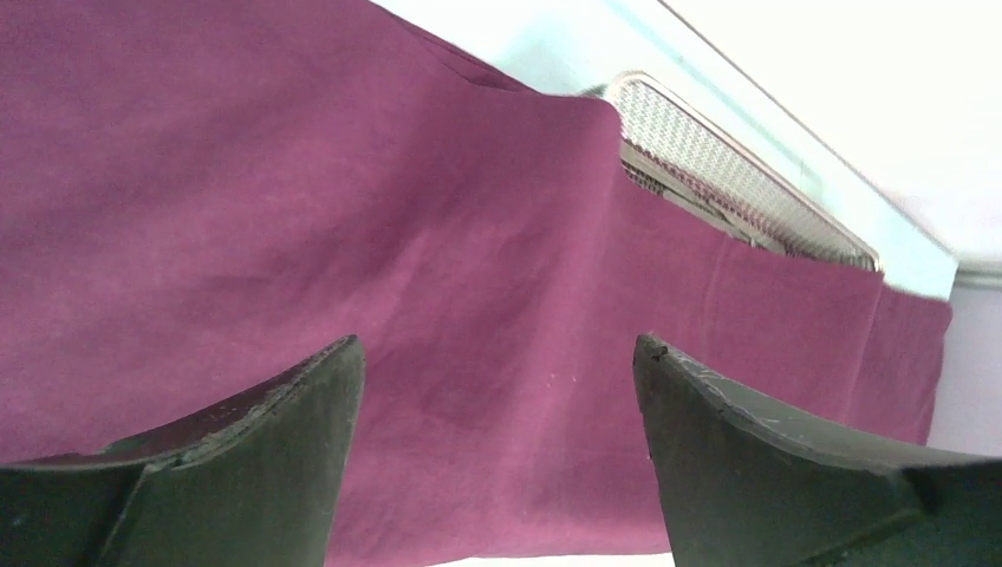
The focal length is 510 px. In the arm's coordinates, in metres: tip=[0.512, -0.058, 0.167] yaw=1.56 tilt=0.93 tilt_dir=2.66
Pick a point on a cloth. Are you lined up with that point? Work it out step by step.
Cloth: pixel (290, 183)
Going straight down, the gripper lands at: (366, 300)
Gap right in the picture ≈ -0.035 m
Gap up in the picture ≈ 0.060 m
Picture right, in the arm's axes = (cos(yaw), sin(yaw)) = (cos(1.56), sin(1.56)) = (0.011, 1.000)
Picture up, in the arm's axes = (-sin(yaw), cos(yaw)) = (-1.000, 0.011)
Move = gap right × picture right + gap up × picture up = -0.035 × (0.011, 1.000) + 0.060 × (-1.000, 0.011) = (-0.060, -0.034) m
New position = tip + move = (0.512, -0.058) + (-0.060, -0.034) = (0.452, -0.092) m
Length of the move = √((-0.060)² + (-0.034)²) = 0.069 m
Lined up (within 0.02 m)? 0.069 ≥ 0.02, so no
